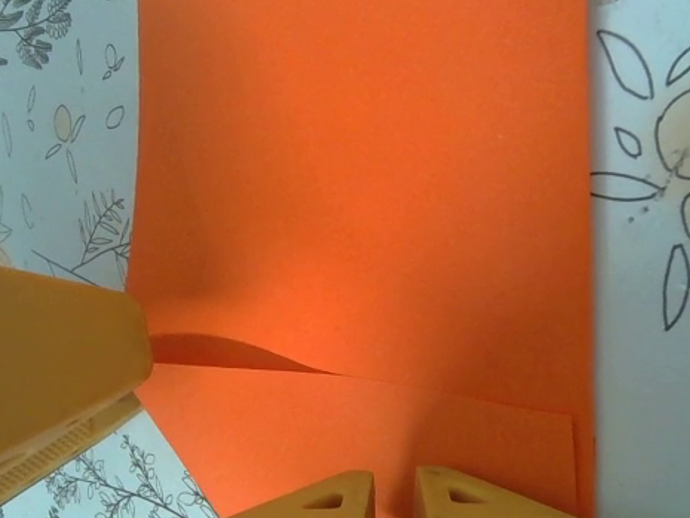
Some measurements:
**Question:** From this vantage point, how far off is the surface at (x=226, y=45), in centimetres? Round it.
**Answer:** 11 cm

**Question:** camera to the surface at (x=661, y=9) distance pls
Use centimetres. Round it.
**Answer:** 7 cm

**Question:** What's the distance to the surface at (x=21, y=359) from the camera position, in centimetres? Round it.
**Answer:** 9 cm

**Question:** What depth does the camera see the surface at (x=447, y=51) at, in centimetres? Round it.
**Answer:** 8 cm

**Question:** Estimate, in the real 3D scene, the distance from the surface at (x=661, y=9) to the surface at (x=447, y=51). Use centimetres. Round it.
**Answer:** 3 cm

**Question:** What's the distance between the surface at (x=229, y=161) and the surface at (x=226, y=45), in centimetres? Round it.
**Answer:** 2 cm

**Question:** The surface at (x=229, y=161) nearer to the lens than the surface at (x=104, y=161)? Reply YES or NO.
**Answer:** YES

